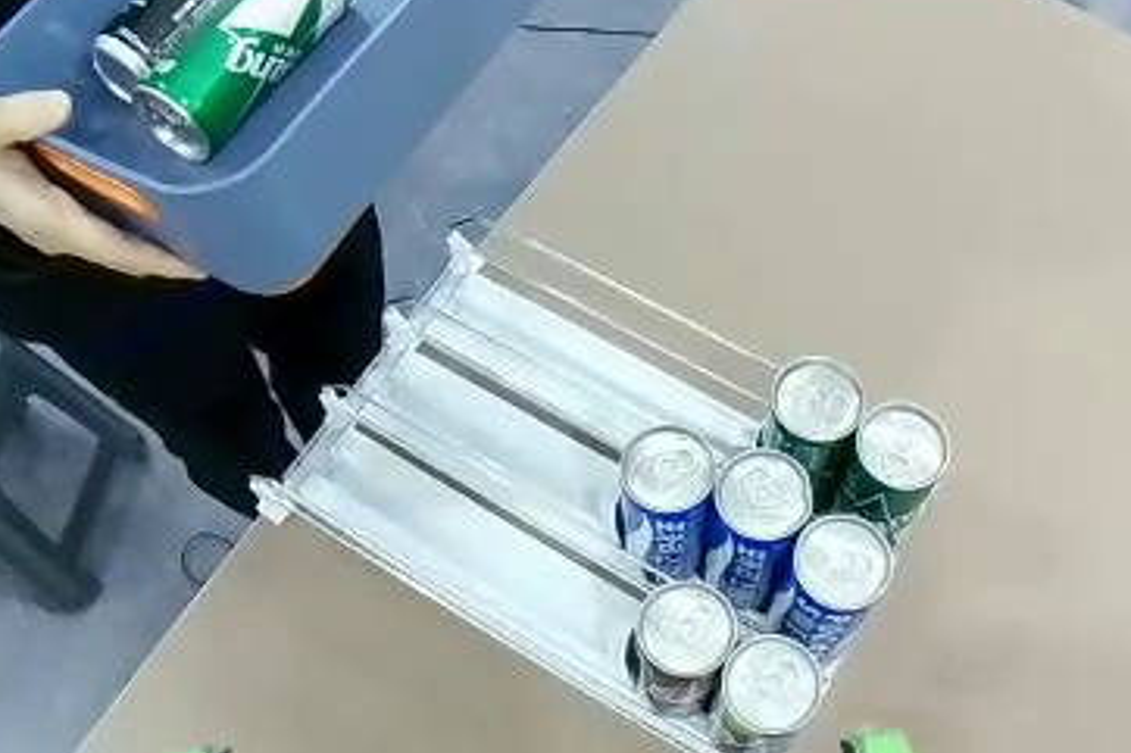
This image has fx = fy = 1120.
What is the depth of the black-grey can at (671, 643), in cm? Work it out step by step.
Actual span ≈ 4.8 cm
Opposite edges: (636, 631), (724, 663)
Span in the image = √((724 − 636)² + (663 − 631)²) = 94 px
Depth = focal length × actual span / span in the image = 1120 × 4.8 / 94 = 57.2 cm
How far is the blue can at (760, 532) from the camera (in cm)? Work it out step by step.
Actual span ≈ 4.4 cm
Opposite edges: (712, 515), (791, 544)
Span in the image = √((791 − 712)² + (544 − 515)²) = 84 px
Depth = focal length × actual span / span in the image = 1120 × 4.4 / 84 = 58.7 cm
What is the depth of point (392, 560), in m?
0.724
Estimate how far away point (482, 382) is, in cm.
77.7
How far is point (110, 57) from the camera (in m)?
0.535
